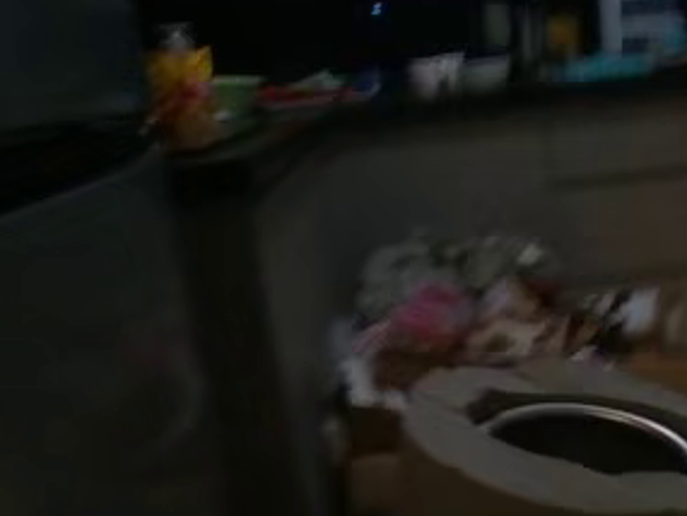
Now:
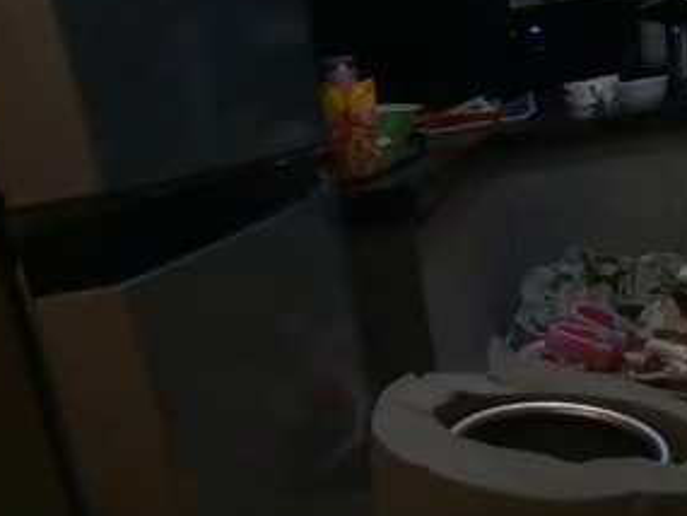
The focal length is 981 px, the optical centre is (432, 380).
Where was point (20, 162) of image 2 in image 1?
out of view
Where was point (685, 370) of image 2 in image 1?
[529, 350]
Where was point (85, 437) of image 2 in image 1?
out of view
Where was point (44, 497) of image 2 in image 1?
out of view
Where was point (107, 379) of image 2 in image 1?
out of view
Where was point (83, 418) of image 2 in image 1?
out of view
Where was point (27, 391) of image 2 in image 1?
out of view
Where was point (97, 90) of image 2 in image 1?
out of view
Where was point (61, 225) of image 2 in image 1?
out of view
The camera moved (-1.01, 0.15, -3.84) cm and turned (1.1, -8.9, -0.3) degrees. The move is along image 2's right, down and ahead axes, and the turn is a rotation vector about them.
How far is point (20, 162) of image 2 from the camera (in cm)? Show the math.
In image 1: out of view, so can't triangulate
Depth by eye ≈ 49.7 cm
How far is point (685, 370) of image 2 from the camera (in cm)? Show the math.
In image 1: (529, 350)
Lens distortion: small
Without the rotation = (529, 350) rotated by (-1.1, 8.9, 0.3) degrees = (687, 369)
Shift in x = 687 − 685 = 2 px, too small to triangulate
Depth by eye ≈ 161.6 cm
